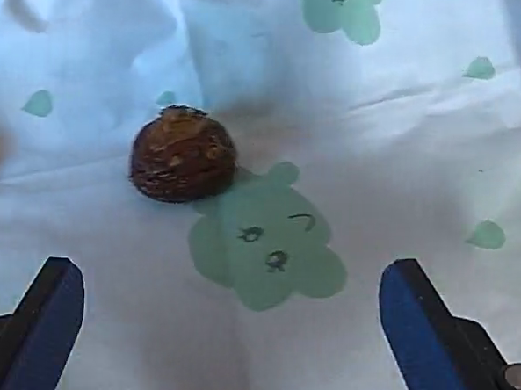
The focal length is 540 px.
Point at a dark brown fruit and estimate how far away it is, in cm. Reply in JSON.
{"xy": [185, 153], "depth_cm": 18.5}
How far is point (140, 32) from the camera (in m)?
0.220
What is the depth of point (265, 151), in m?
0.208
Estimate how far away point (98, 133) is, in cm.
22.5
